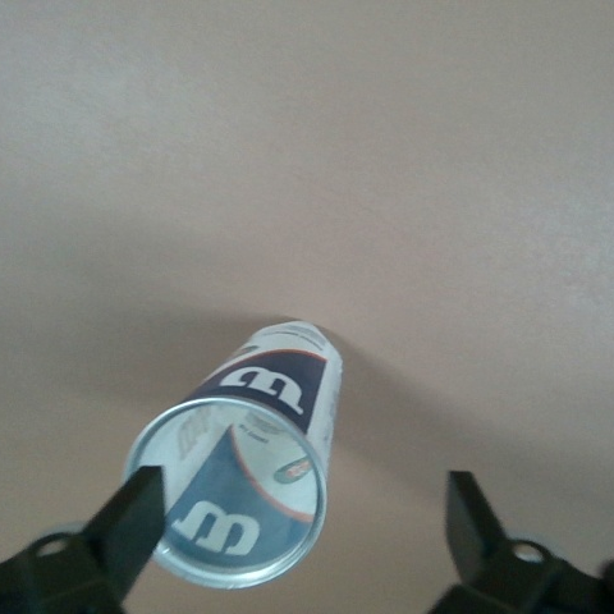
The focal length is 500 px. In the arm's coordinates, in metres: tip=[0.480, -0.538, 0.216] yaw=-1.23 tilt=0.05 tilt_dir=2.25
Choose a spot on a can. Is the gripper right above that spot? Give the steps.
Can: pixel (278, 412)
Spot straight below the gripper: (315, 464)
Error right in the picture ≈ -0.015 m
Error up in the picture ≈ 0.019 m
Picture right, in the arm's axes = (cos(yaw), sin(yaw)) = (cos(-1.23), sin(-1.23)) = (0.334, -0.942)
Picture up, in the arm's axes = (-sin(yaw), cos(yaw)) = (0.942, 0.334)
Move = error right × picture right + error up × picture up = -0.015 × (0.334, -0.942) + 0.019 × (0.942, 0.334) = (0.013, 0.020) m
New position = tip + move = (0.480, -0.538) + (0.013, 0.020) = (0.493, -0.518) m
Length of the move = √(0.013² + 0.020²) = 0.024 m
Lined up (within 0.02 m)? 0.024 ≥ 0.02, so no
